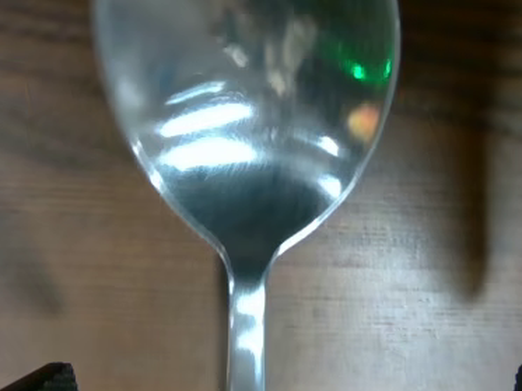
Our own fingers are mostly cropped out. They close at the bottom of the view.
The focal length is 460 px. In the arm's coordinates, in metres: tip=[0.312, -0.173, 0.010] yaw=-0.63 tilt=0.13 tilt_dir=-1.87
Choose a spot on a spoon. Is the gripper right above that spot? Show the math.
Spoon: pixel (248, 52)
Where the gripper would land: (286, 329)
Error right in the image ≈ -0.005 m
Error up in the image ≈ 0.064 m
Image right, in the arm's axes = (cos(yaw), sin(yaw)) = (cos(-0.63), sin(-0.63)) = (0.808, -0.589)
Image up, in the arm's axes = (-sin(yaw), cos(yaw)) = (0.589, 0.808)
Move = error right · image right + error up · image up = -0.005 · (0.808, -0.589) + 0.064 · (0.589, 0.808) = (0.034, 0.055) m
Target = tip + move = (0.312, -0.173) + (0.034, 0.055) = (0.346, -0.118) m
Length of the move = √(0.034² + 0.055²) = 0.065 m
Lined up (within 0.02 m)? 0.065 ≥ 0.02, so no
